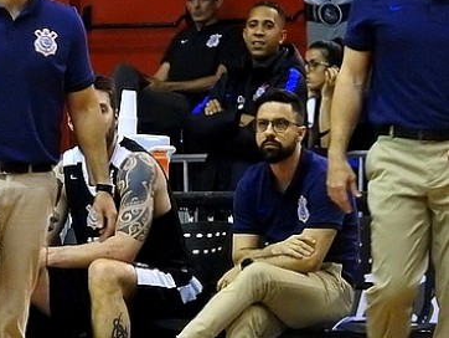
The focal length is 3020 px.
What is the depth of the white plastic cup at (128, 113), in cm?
1931.2
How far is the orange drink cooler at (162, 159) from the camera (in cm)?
1797.0
